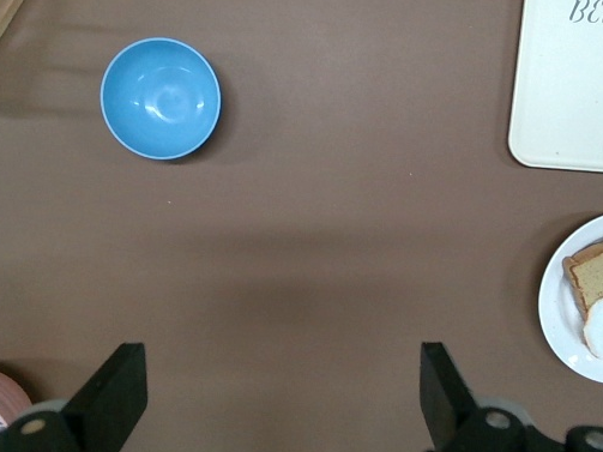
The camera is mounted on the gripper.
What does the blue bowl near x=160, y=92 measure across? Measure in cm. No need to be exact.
Just about 13 cm.
